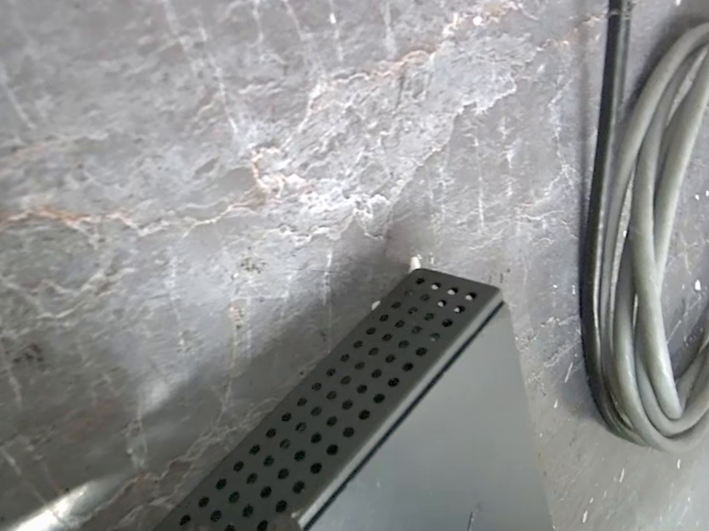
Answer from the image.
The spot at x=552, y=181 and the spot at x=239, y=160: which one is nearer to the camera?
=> The spot at x=239, y=160
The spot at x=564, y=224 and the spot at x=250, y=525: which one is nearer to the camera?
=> The spot at x=250, y=525
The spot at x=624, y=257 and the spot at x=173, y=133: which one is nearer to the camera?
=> The spot at x=173, y=133
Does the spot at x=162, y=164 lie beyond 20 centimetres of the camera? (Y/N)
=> N
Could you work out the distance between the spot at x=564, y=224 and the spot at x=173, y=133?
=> About 15.7 centimetres
